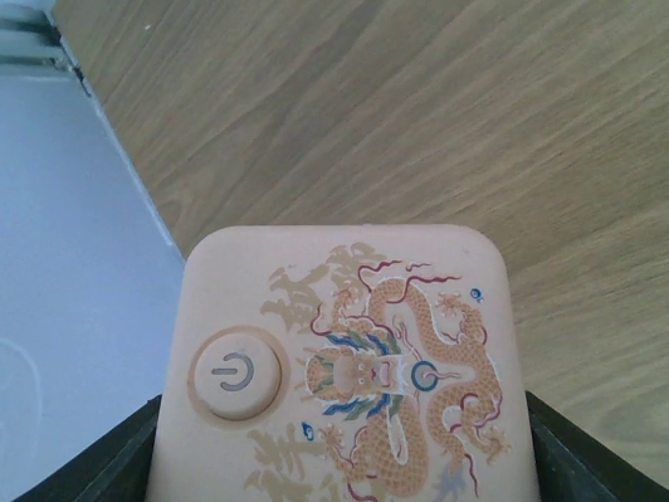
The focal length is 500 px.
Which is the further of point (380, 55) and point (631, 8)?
point (380, 55)

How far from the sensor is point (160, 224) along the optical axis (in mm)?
282

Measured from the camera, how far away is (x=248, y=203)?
22.0 centimetres

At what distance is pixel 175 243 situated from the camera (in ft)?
0.846

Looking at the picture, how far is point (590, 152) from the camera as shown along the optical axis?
140 millimetres

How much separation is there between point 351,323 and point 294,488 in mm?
24

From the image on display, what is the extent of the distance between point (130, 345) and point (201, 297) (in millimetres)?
212

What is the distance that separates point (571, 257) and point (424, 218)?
0.050 meters

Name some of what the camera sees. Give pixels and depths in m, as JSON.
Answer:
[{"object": "tan cube", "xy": [343, 378], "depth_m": 0.072}]

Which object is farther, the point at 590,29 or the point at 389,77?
the point at 389,77

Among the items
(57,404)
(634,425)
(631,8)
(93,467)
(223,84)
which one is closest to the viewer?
(93,467)

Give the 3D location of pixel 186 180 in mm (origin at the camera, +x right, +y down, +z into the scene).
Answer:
(-71, -34, 239)

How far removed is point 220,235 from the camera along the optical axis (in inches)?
3.38

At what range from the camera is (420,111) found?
165 millimetres

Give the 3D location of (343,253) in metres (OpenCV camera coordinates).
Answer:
(0.002, 0.000, 0.082)

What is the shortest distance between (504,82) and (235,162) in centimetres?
11.9

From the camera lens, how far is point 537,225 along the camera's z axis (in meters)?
0.154

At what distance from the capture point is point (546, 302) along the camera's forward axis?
0.159m
